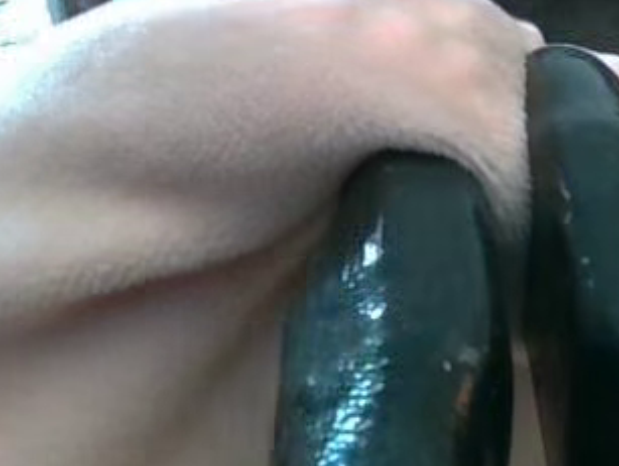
Using depth, how far is point (5, 458) from point (460, 53), in inches?
Answer: roughly 2.2 inches
how far away is point (216, 37) from the camera in this shot
(in inches)
Answer: roughly 2.9 inches
Along the viewing direction, how far away is point (73, 329), in inches?
Answer: roughly 3.0 inches
what's the real distance point (589, 194) to point (73, 329)
(in inches)
Answer: roughly 1.9 inches
What distance is point (460, 53) from the camera at, in inches?
Answer: roughly 2.9 inches
